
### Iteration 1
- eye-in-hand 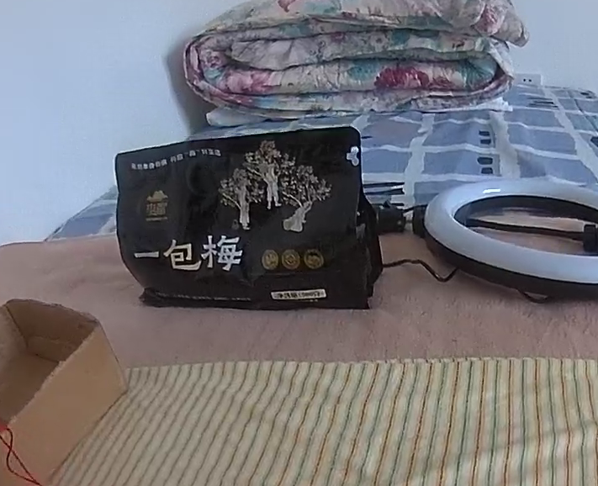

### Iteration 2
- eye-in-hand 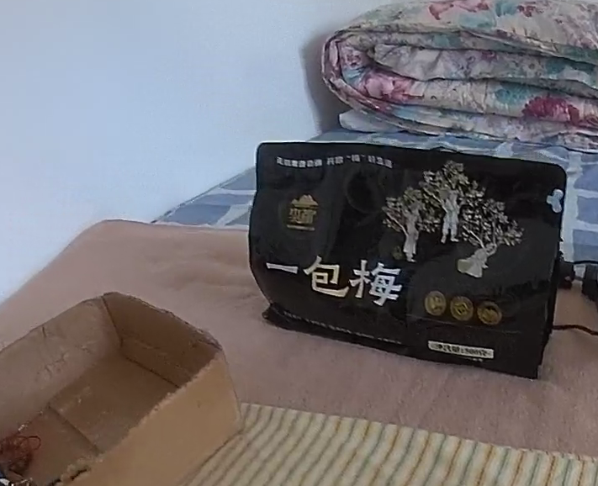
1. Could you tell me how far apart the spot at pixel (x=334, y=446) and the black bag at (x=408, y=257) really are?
Roughly 5.6 in.
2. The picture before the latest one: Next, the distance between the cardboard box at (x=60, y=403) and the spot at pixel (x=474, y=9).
Roughly 37.8 in.
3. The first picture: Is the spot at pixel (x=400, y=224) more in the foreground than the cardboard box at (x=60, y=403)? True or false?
False.
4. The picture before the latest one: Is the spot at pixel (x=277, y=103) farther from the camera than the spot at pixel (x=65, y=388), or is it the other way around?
The spot at pixel (x=277, y=103).
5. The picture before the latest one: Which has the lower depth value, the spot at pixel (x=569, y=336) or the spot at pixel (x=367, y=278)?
The spot at pixel (x=569, y=336).
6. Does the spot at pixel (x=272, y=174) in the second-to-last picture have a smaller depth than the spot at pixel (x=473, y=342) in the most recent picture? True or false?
False.
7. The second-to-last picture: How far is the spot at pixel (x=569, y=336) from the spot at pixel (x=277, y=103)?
Roughly 37.4 in.
